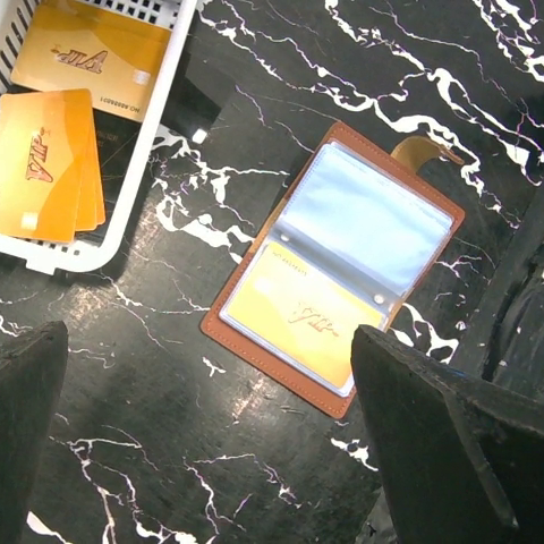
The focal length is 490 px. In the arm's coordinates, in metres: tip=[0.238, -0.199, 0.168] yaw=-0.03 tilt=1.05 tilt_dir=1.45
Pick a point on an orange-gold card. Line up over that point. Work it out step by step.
Orange-gold card: at (44, 164)
Spot straight below the gripper: (170, 347)
Gap right in the picture ≈ -0.078 m
Gap up in the picture ≈ 0.105 m
Picture right, in the arm's axes = (cos(yaw), sin(yaw)) = (cos(-0.03), sin(-0.03)) = (1.000, -0.030)
Picture up, in the arm's axes = (-sin(yaw), cos(yaw)) = (0.030, 1.000)
Move = gap right × picture right + gap up × picture up = -0.078 × (1.000, -0.030) + 0.105 × (0.030, 1.000) = (-0.075, 0.107) m
Goal = tip + move = (0.238, -0.199) + (-0.075, 0.107) = (0.163, -0.092) m
Distance to move = √((-0.075)² + 0.107²) = 0.131 m
Lined up to begin with (within 0.02 m)? 0.131 ≥ 0.02, so no
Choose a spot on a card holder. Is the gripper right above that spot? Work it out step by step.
Card holder: at (362, 226)
Spot straight below the gripper: (170, 347)
Gap right in the picture ≈ 0.115 m
Gap up in the picture ≈ 0.074 m
Picture right, in the arm's axes = (cos(yaw), sin(yaw)) = (cos(-0.03), sin(-0.03)) = (1.000, -0.030)
Picture up, in the arm's axes = (-sin(yaw), cos(yaw)) = (0.030, 1.000)
Move = gap right × picture right + gap up × picture up = 0.115 × (1.000, -0.030) + 0.074 × (0.030, 1.000) = (0.117, 0.071) m
Goal = tip + move = (0.238, -0.199) + (0.117, 0.071) = (0.355, -0.128) m
Distance to move = √(0.117² + 0.071²) = 0.137 m
Lined up (within 0.02 m)? 0.137 ≥ 0.02, so no
